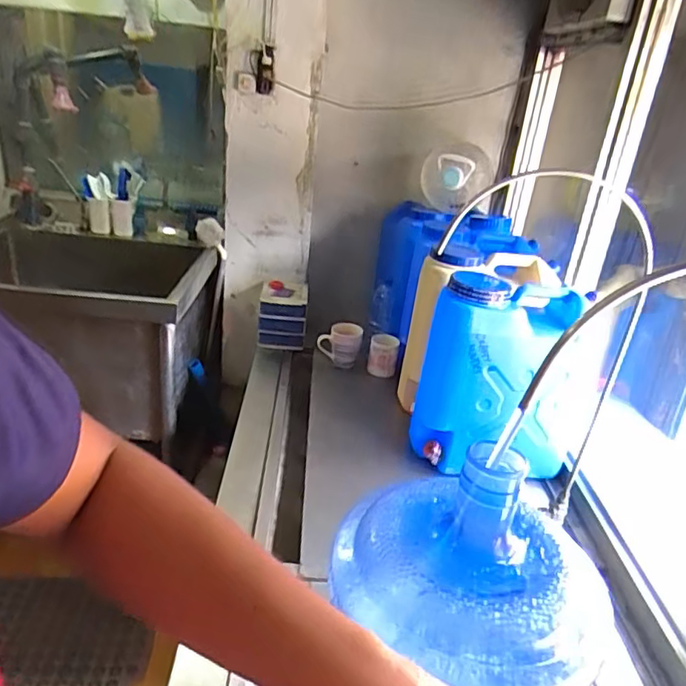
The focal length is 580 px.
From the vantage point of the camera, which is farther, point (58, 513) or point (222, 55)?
point (222, 55)

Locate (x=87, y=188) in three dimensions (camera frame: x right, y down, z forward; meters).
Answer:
(-0.756, -0.456, 1.711)

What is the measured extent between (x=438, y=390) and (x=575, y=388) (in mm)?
269

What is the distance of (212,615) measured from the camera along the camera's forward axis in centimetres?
33.9

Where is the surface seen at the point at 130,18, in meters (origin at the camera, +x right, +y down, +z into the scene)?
(-0.570, -0.870, 1.556)

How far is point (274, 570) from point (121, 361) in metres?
1.14

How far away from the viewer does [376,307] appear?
1.63 m

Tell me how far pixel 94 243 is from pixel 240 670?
166.7 cm

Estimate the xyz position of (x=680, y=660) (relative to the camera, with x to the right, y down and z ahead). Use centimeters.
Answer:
(49.6, 46.6, 85.1)

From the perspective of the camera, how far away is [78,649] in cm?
142.6

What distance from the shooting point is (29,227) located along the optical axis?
5.751 feet

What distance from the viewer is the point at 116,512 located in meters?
0.36

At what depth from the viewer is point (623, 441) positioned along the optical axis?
173.3 centimetres

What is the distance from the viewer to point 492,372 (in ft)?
3.58

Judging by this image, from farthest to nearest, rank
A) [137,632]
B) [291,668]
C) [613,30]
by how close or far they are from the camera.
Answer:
1. [137,632]
2. [613,30]
3. [291,668]

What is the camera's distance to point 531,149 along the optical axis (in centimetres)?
182.4

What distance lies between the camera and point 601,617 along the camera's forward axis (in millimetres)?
521

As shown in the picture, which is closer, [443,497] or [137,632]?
[443,497]

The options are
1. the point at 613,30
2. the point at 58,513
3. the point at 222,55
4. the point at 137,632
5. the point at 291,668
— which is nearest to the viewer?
the point at 291,668

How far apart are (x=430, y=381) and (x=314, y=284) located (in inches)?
25.82

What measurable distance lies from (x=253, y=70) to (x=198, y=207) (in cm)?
50.2

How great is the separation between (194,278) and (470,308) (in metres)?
0.65

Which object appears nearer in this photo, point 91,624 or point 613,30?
point 613,30
